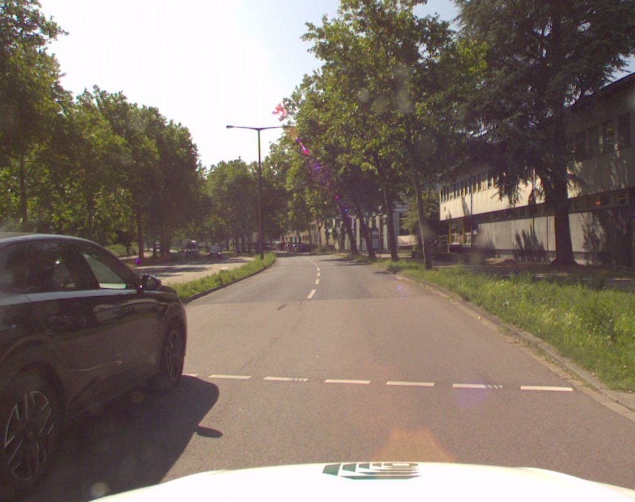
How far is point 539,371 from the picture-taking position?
6.38 m

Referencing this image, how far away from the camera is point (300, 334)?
970 centimetres

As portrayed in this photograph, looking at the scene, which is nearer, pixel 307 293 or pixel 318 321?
pixel 318 321

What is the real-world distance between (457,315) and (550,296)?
2.12 meters

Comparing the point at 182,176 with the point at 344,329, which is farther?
the point at 182,176

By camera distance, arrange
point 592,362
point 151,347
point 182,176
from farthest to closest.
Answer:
point 182,176 > point 592,362 > point 151,347

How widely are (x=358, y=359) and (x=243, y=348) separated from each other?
2055 mm

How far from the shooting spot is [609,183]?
2763cm

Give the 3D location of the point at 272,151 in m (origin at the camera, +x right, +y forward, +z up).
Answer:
(-4.65, 63.82, 10.67)

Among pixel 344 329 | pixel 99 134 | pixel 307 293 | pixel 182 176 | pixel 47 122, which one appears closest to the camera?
pixel 344 329

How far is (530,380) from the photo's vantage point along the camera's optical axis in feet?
20.0

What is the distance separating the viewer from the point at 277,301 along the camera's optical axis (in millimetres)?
15630

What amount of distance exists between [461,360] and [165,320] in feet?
11.5

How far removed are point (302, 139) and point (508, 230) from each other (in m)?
18.8

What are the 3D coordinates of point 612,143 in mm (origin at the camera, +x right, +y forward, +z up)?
(15568, 29624, 5580)

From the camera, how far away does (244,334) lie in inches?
388

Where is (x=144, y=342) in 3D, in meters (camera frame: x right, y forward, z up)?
(-1.60, 5.64, -0.84)

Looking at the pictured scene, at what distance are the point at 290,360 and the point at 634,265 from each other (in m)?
24.4

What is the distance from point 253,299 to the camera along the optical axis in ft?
53.7

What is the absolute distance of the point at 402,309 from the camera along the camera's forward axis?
41.0 feet

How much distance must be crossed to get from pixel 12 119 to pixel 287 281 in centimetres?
1458

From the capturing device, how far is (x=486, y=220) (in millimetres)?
50580

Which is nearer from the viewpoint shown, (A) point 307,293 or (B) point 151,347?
(B) point 151,347
